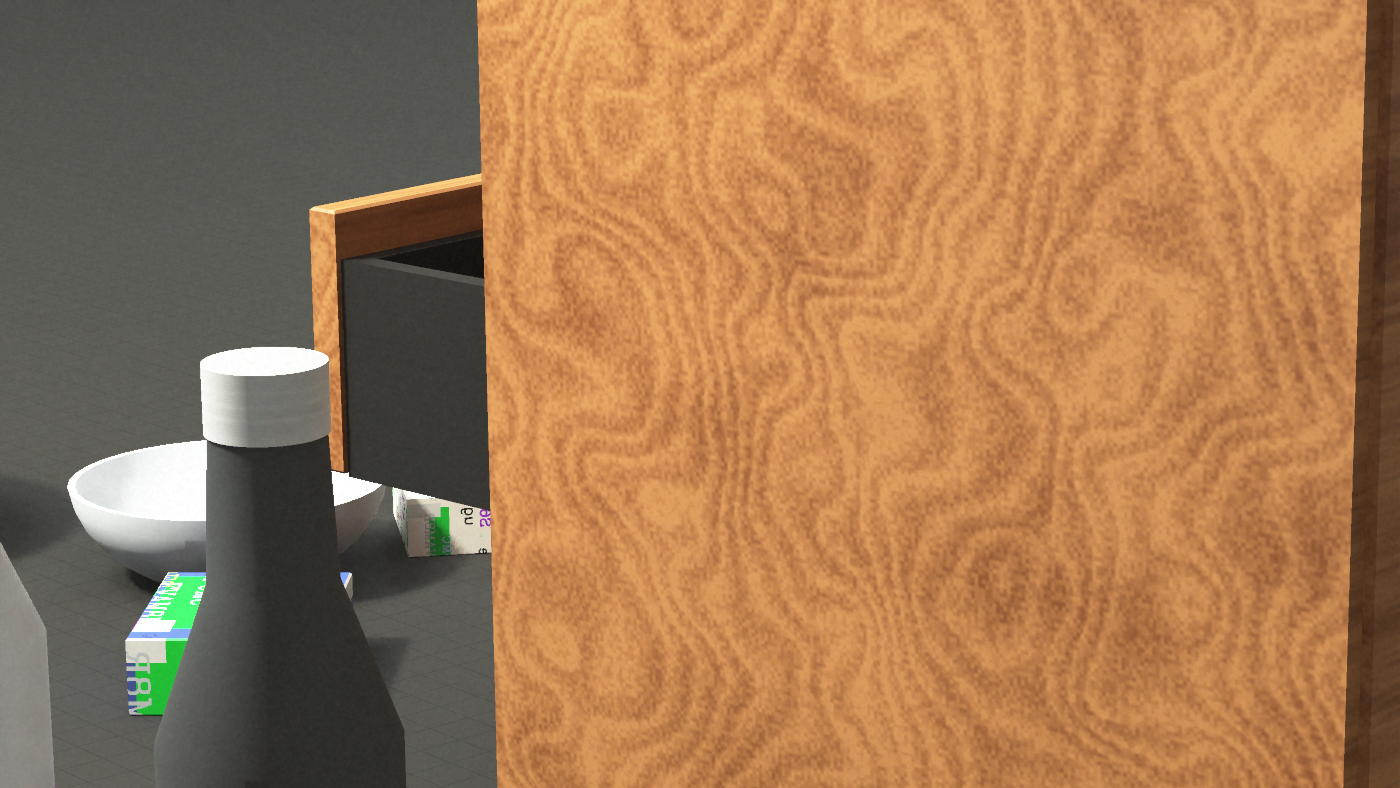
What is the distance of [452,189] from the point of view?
1.241 m

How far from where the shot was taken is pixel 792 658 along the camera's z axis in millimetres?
1076

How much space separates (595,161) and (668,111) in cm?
3.4

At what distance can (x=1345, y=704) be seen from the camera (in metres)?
0.950

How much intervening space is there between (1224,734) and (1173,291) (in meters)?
0.117

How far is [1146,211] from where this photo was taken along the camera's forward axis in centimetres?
96.3

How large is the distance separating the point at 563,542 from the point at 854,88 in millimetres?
188

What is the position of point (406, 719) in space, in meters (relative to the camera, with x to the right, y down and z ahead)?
(-0.105, 0.116, 1.347)

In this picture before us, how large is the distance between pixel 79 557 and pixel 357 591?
13.1 cm

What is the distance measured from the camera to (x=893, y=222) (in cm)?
102.1

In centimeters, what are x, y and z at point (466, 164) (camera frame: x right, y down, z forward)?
(-15.1, -14.8, 243.2)

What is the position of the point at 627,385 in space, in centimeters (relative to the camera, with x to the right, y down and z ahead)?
(-2.1, -0.2, 110.1)

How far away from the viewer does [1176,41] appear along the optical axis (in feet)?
3.107

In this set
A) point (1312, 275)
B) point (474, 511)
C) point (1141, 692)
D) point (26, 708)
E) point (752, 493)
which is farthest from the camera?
point (474, 511)

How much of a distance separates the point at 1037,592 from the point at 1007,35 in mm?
150

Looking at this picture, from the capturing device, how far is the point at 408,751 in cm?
131.3

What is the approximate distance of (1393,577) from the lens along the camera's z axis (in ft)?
3.119

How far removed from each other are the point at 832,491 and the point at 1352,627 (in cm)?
16.9

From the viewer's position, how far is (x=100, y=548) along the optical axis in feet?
5.143

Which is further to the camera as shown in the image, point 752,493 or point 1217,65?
point 752,493

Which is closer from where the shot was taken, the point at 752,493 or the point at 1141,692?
the point at 1141,692

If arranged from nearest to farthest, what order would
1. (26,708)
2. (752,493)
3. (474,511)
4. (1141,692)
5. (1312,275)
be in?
(26,708) < (1312,275) < (1141,692) < (752,493) < (474,511)

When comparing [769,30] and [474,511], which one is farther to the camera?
[474,511]
